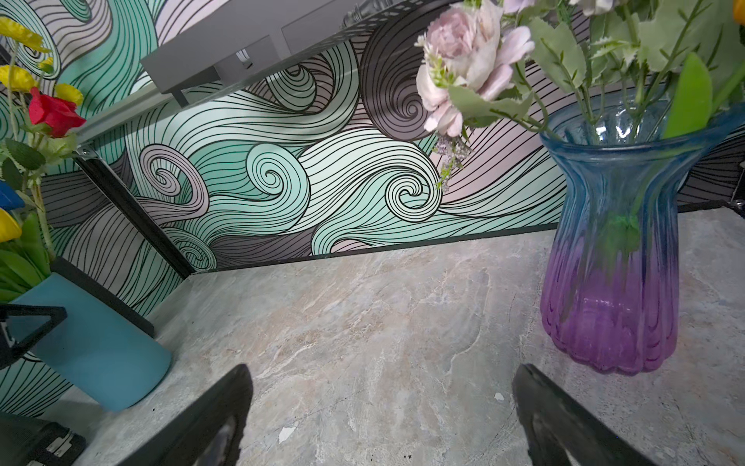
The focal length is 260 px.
In the photo, the purple vase located at (613, 282) is found to the right of the gripper.
The gripper's remaining advance to be level with the purple vase located at (613, 282) is 11.5 cm.
